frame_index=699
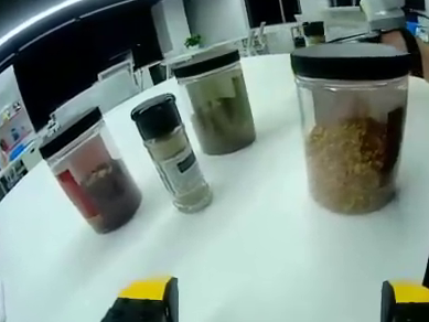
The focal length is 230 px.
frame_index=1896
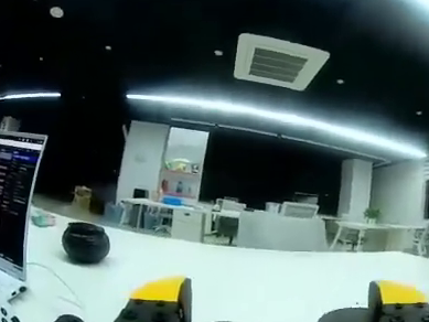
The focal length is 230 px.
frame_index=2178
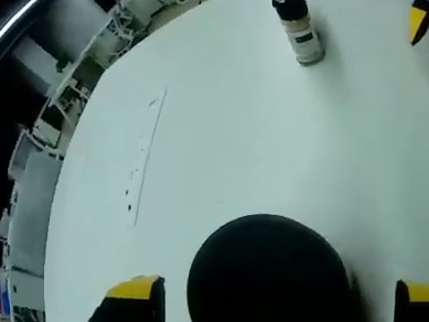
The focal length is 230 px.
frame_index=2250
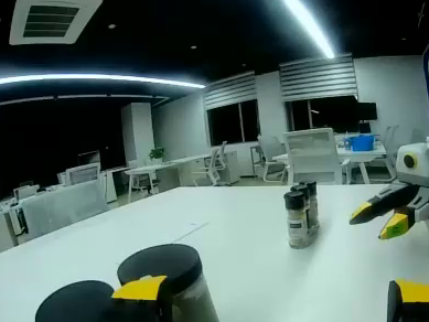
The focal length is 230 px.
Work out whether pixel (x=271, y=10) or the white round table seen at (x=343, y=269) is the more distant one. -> Pixel (x=271, y=10).
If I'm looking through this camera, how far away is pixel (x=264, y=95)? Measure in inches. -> Approximately 181.7 inches.
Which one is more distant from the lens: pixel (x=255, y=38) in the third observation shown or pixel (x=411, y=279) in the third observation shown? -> Pixel (x=255, y=38) in the third observation shown.
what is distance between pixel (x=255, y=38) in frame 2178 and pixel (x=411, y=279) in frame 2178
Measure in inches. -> Approximately 17.4 inches.
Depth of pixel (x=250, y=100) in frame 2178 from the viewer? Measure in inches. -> Approximately 12.7 inches.
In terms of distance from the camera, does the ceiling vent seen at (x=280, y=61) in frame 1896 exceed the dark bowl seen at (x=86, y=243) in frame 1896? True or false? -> True.
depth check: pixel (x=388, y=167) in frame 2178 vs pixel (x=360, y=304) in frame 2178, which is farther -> Pixel (x=388, y=167) in frame 2178.
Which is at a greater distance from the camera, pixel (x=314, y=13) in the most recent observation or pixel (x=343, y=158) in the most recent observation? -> Pixel (x=314, y=13) in the most recent observation.
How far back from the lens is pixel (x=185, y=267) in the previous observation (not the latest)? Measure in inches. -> Approximately 10.5 inches.
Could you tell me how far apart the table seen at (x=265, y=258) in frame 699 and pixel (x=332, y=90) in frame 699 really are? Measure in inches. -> Approximately 4.8 inches.
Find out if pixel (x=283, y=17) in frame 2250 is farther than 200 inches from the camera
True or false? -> False.
